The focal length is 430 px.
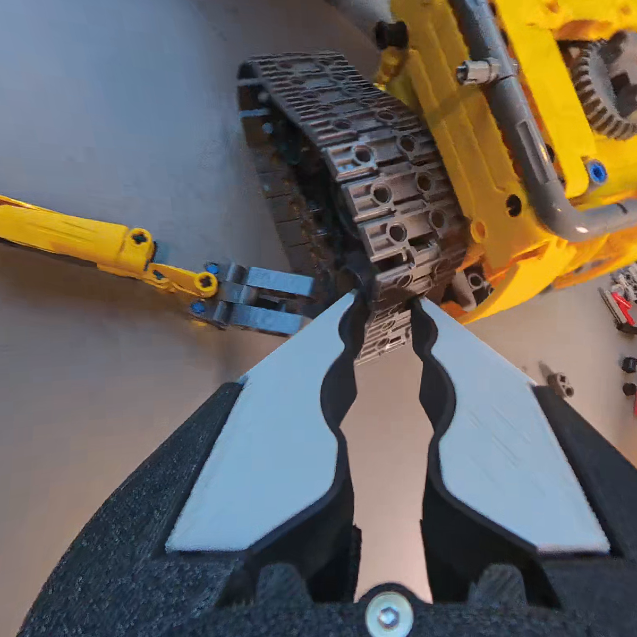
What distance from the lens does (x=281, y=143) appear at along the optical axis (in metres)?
0.184

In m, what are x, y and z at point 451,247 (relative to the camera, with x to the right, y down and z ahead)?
(0.044, -0.022, 0.132)

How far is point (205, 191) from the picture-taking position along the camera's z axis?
201 mm

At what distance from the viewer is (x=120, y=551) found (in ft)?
0.219

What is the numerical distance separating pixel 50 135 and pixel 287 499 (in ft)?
0.604

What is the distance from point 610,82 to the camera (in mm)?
114

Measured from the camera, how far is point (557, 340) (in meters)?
0.228

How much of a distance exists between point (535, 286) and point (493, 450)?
0.082 metres

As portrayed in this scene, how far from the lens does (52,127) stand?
0.633 ft

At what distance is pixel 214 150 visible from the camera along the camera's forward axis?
20.7 cm

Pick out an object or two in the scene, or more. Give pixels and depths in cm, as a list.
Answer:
- grey gear (607, 90): 11.3 cm
- detached yellow boom (50, 228): 16.1 cm
- grey track (370, 161): 13.4 cm
- vehicle (546, 13): 11.7 cm

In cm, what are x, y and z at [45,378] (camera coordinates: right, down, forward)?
(-9.3, 2.3, 17.1)

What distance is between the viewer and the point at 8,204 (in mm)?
164
